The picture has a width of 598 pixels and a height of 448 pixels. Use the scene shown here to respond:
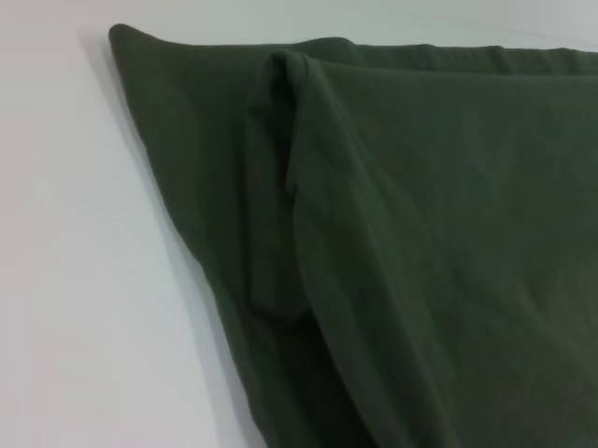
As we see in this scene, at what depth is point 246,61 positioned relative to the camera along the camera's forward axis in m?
0.298

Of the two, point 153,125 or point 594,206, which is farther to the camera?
point 594,206

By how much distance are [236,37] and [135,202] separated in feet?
0.417

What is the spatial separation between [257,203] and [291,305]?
0.050 meters

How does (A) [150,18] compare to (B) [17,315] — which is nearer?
(B) [17,315]

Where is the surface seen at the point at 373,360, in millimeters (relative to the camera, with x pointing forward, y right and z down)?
(222, 31, 52)

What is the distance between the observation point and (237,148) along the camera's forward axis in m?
0.266

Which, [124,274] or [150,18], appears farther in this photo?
[150,18]

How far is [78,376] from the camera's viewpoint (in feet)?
0.612

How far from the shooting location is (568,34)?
46.7 cm

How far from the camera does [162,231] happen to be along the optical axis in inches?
8.98

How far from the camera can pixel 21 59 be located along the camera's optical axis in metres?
0.250

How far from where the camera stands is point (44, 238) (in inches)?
8.22

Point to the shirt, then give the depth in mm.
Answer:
(392, 243), 262 mm

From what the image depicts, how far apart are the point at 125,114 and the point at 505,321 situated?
7.69 inches

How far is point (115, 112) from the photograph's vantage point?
0.830 feet

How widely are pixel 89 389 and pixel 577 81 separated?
38.6 cm

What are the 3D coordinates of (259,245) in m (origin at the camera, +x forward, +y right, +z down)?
(0.240, -0.014, 0.007)
